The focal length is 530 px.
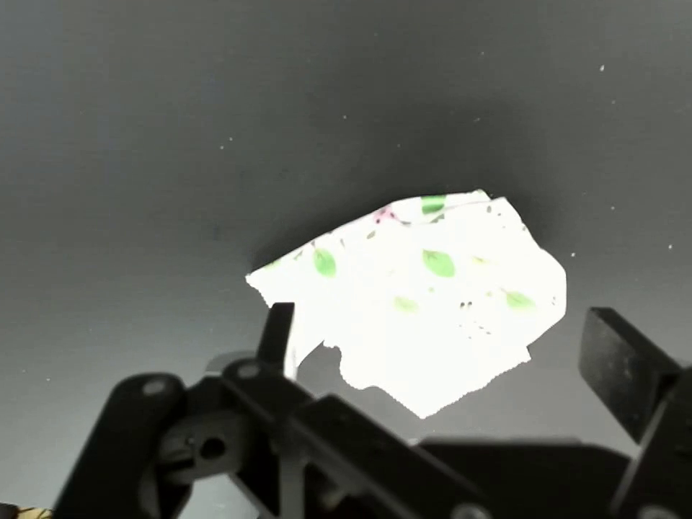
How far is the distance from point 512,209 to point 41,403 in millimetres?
385

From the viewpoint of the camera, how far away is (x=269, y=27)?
0.233m

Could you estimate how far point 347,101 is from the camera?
24.7 centimetres

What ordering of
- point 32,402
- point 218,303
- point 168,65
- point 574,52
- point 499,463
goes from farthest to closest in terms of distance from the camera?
point 32,402, point 218,303, point 168,65, point 574,52, point 499,463

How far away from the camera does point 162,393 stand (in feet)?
0.344

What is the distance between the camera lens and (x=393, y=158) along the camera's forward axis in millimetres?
260

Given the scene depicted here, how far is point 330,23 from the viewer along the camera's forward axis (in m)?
0.229

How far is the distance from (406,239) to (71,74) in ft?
0.597

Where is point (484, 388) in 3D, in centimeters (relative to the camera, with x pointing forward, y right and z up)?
(34.5, 9.0, -8.4)

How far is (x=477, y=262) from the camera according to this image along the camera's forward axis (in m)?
0.263

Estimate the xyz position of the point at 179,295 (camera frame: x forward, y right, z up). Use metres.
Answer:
(0.331, -0.105, -0.023)

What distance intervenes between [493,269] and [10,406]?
1.293 ft

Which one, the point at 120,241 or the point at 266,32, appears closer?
the point at 266,32

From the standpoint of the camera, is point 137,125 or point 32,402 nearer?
point 137,125

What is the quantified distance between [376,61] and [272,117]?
0.187 feet

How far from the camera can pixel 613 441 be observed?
1.181ft

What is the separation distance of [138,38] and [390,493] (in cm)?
23.9

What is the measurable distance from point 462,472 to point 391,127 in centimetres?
19.0

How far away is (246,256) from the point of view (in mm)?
306

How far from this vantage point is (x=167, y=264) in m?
0.317

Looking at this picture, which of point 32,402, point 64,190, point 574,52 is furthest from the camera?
point 32,402

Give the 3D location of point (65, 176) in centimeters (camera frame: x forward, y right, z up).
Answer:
(29.1, -15.5, 4.6)
